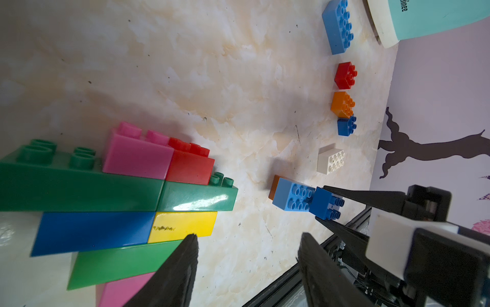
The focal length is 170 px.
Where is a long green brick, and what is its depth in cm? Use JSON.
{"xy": [104, 265], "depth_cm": 9.3}
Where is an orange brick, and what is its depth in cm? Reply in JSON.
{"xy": [342, 103], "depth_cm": 30.0}
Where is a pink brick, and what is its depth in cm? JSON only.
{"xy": [136, 156], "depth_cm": 9.4}
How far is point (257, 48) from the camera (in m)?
0.18
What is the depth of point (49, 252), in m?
0.08
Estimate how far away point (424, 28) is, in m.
0.35
